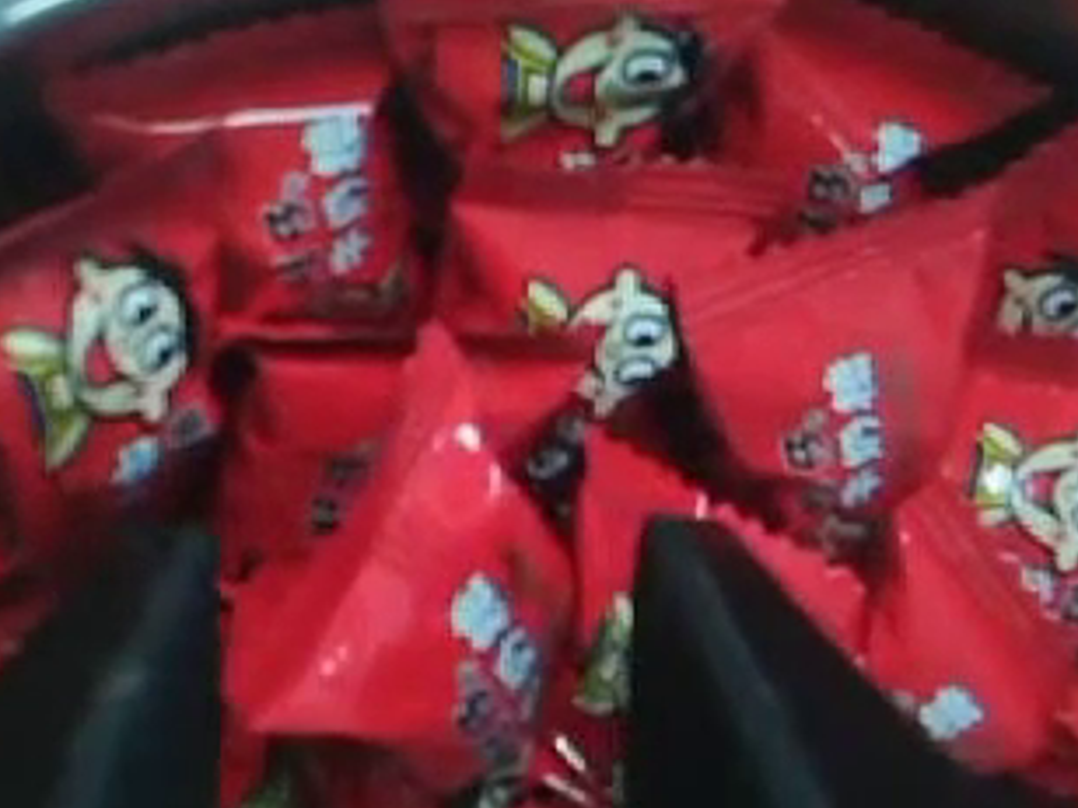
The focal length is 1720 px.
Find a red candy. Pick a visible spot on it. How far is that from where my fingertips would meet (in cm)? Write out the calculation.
Where the fingertips would meet: at (431, 638), depth ~ 12.0 cm
Red candy: at (540, 54), depth ~ 12.8 cm
Ahead = object depth - fingertip depth = 12.8 - 12.0 = 0.8 cm
Right of the fingertips ~ 0.8 cm
Down from the fingertips ~ -4.1 cm
Total distance = sqrt(ahead**2 + right**2 + down**2) = sqrt(0.8**2 + 0.8**2 + (-4.1)**2) = 4.3 cm
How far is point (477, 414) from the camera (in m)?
0.12
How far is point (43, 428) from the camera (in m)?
0.11
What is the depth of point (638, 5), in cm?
12.7
